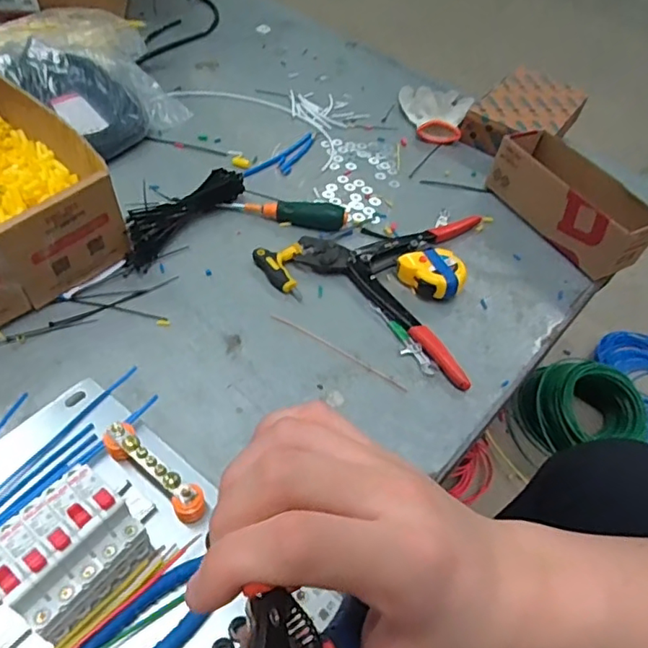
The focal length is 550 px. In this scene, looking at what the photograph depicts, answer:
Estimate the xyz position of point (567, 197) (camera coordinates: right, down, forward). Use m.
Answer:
(0.325, -0.169, 0.737)

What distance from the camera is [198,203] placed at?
0.724m

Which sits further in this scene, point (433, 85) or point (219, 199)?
point (433, 85)

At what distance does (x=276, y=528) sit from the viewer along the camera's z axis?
0.173 metres

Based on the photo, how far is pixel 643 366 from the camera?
1.306m

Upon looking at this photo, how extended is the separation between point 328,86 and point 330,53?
142 millimetres

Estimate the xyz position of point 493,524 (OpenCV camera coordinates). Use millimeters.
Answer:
(79, 93, 255)

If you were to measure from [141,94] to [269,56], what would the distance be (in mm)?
317

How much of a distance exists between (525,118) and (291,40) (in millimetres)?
517

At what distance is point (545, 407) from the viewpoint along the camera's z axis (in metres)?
1.078

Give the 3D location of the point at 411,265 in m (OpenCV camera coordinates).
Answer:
(0.107, -0.072, 0.675)

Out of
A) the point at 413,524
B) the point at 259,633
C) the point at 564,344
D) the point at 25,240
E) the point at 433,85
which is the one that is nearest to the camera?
the point at 259,633

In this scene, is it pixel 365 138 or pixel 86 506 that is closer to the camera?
pixel 86 506

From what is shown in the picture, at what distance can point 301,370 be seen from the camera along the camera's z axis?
0.587 metres

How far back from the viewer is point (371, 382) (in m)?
0.583

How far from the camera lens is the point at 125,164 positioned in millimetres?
798

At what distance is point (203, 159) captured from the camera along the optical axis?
0.826 metres

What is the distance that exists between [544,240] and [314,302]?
36.4cm

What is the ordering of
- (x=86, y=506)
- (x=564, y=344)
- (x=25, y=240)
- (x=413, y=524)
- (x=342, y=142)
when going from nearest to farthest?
(x=413, y=524) → (x=86, y=506) → (x=25, y=240) → (x=342, y=142) → (x=564, y=344)

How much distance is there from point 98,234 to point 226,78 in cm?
53.0

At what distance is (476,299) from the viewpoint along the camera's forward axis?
2.269 ft

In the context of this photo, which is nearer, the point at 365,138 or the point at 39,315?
the point at 39,315

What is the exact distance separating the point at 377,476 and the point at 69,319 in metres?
0.495
